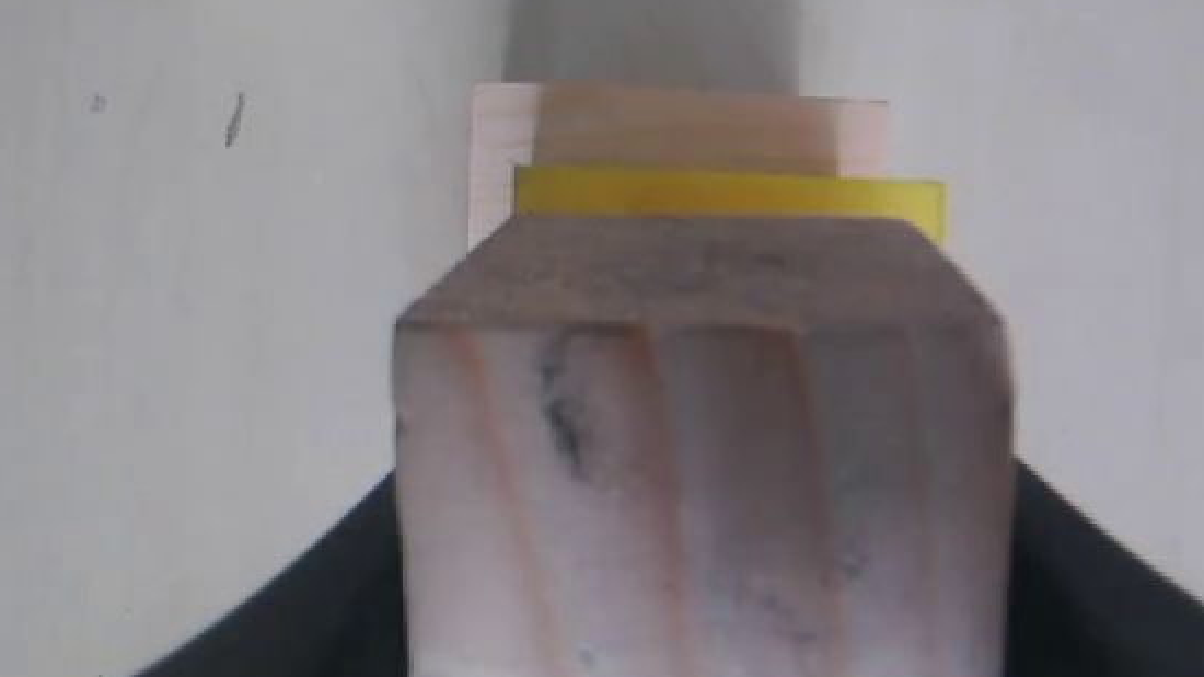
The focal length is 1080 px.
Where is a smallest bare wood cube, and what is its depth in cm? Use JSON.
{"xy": [705, 445], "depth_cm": 7.7}
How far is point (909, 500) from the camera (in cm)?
7.7
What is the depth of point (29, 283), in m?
0.28
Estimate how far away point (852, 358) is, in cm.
7.6
